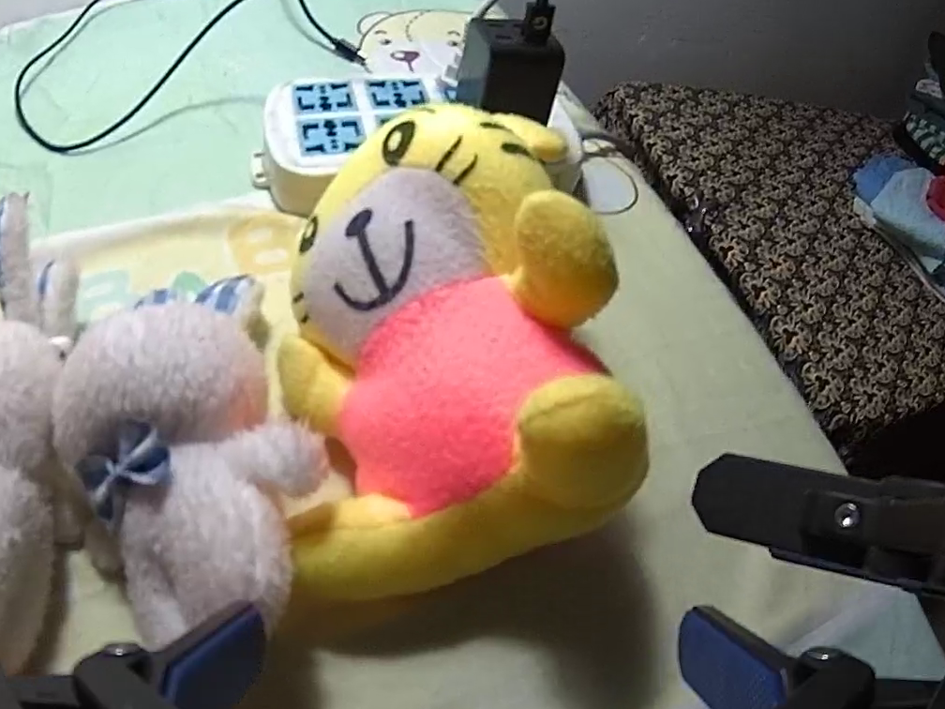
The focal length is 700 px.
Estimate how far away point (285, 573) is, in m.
0.189
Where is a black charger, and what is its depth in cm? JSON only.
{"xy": [514, 68], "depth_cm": 28.0}
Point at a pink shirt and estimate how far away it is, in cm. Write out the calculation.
Location: (448, 373)
Edges: (359, 490), (528, 312)
Apparent span = √((528 - 359)² + (490 - 312)²) = 245 px
Physical span ≈ 8.0 cm
Depth = focal length × physical span / apparent span = 700 × 8.0 / 245 = 22.9 cm
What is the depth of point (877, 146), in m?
0.782
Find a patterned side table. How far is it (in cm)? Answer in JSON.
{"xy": [832, 233], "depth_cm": 63.6}
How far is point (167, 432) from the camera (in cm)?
19.7
